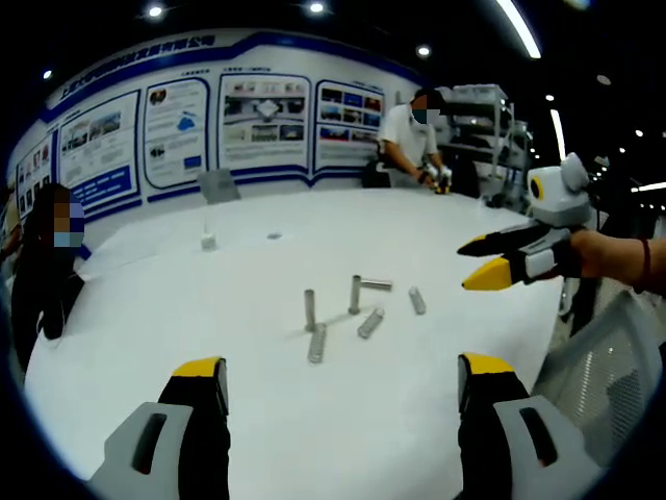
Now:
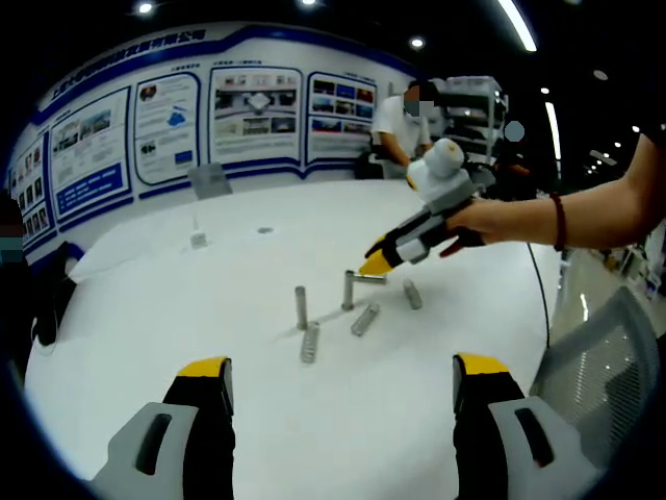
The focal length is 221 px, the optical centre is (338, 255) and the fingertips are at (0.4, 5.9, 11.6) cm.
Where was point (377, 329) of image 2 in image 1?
[383, 332]
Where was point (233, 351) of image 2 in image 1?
[236, 352]
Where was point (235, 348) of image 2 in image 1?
[240, 349]
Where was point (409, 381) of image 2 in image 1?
[414, 382]
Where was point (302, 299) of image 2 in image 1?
[311, 302]
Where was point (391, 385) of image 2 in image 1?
[396, 386]
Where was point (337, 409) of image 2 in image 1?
[342, 408]
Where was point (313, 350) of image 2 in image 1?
[321, 351]
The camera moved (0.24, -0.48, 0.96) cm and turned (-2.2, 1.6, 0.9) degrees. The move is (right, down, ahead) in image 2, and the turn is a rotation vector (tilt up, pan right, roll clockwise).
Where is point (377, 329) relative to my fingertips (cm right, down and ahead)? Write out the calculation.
In image 1: (383, 332)
Lens distortion: small
With the camera's turn undone = (383, 332) rotated by (2.2, -1.6, -0.9) degrees = (377, 322)
Disparity in y = 322 − 329 = -7 px, too small to triangulate
Estimated depth ≈ 26.3 cm
Right of the camera ≈ 4.8 cm
Down from the camera ≈ 9.3 cm
Offset = (right, down, depth) − fingertips = (4.8, 9.3, 26.3) − (0.4, 5.9, 11.6) = (4.4, 3.4, 14.7) cm
Would closing now pinch that exact spot? no
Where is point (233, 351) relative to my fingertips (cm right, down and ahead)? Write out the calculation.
In image 1: (236, 352)
Lens distortion: too large to triangulate
Estimated depth ≈ 21.7 cm
Right of the camera ≈ -12.1 cm
Down from the camera ≈ 11.1 cm
Offset = (right, down, depth) − fingertips = (-12.1, 11.1, 21.7) − (0.4, 5.9, 11.6) = (-12.5, 5.2, 10.1) cm
Would closing now pinch that exact spot? no
